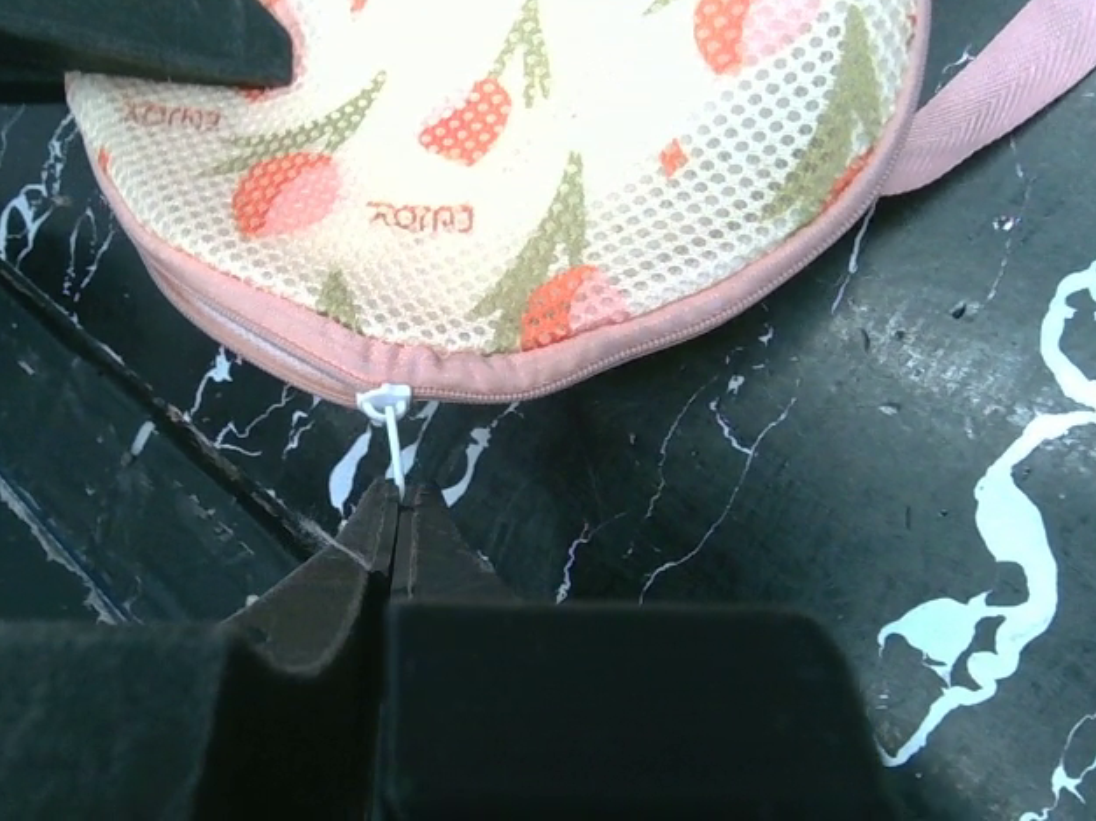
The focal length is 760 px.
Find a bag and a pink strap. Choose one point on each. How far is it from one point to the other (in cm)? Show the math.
Bag: at (552, 163), depth ≈ 14.9 cm
Pink strap: at (1082, 16), depth ≈ 16.2 cm
Offset in the image plane ≈ 12.2 cm
Depth offset = 16.2 - 14.9 = 1.3 cm
Straight-line distance = √(offset in the image plane² + depth offset²) = √(12.2² + 1.3²) = 12.3 cm
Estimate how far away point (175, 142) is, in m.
0.164
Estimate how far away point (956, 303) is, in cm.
16.8
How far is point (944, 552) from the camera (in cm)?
16.5
